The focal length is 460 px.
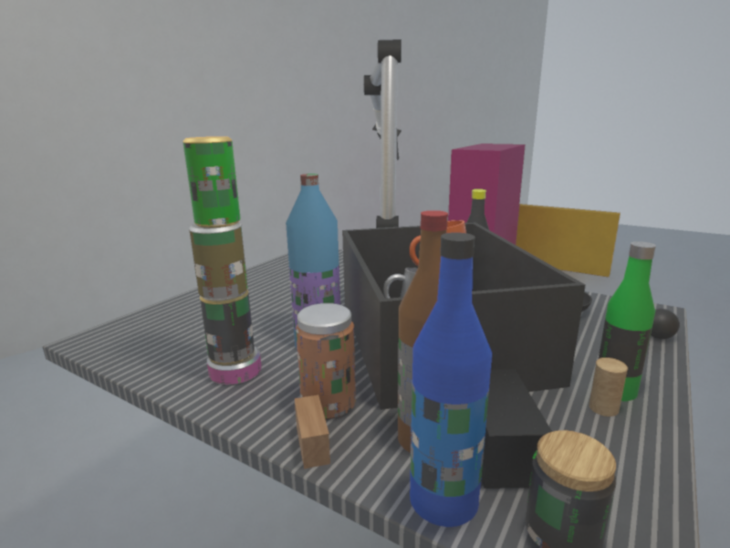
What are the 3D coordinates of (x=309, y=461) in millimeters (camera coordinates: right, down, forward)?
(-67, 227, 558)

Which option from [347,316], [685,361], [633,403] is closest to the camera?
[347,316]

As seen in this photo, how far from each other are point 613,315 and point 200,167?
61.2 centimetres

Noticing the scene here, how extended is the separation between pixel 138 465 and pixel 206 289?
120.2cm

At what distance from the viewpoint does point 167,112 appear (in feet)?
8.242

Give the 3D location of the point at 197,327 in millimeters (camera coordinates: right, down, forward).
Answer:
(-340, 108, 935)

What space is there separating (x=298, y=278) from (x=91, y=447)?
136.9 centimetres

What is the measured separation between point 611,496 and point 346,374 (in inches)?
13.22

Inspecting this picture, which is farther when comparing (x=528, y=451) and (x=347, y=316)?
(x=347, y=316)

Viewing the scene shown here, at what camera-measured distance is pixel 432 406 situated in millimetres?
437

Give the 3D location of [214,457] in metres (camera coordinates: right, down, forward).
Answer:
(-0.518, 0.631, 1.589)

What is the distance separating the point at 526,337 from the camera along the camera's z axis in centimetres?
67.0

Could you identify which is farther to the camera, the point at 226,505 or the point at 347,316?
the point at 226,505

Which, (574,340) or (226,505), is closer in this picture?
(574,340)

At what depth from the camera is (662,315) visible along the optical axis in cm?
83.4

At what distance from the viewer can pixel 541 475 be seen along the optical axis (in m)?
0.434

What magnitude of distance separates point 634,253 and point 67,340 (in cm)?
99.1

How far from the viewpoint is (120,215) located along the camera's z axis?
2473mm

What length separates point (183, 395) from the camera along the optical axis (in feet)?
2.333

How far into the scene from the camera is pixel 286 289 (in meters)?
1.125

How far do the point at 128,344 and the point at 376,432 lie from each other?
53.1cm

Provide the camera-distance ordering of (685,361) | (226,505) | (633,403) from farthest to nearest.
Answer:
(226,505) > (685,361) > (633,403)

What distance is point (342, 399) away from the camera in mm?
641
